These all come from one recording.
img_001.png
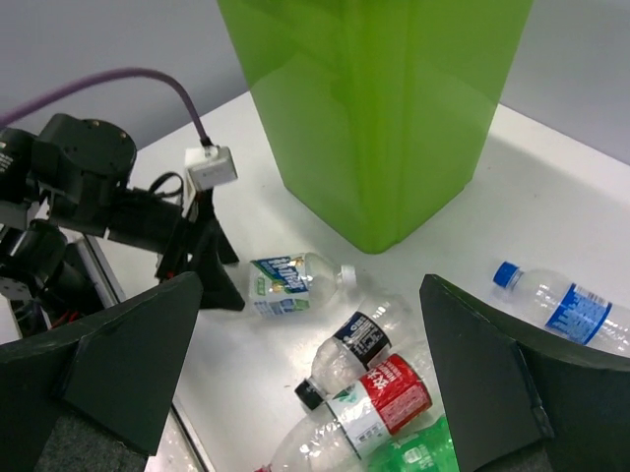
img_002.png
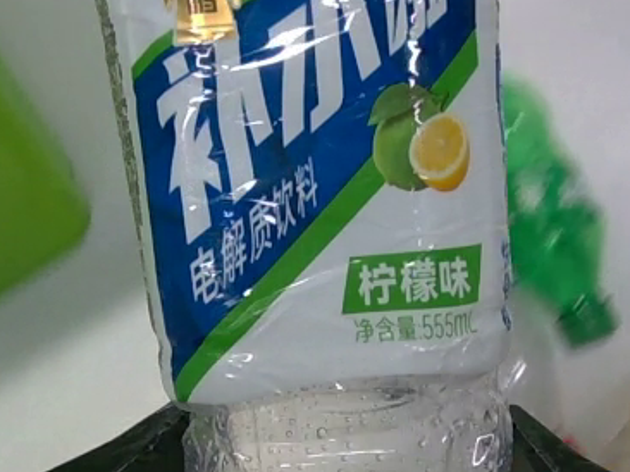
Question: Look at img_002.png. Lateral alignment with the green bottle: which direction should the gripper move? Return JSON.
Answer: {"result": "right"}

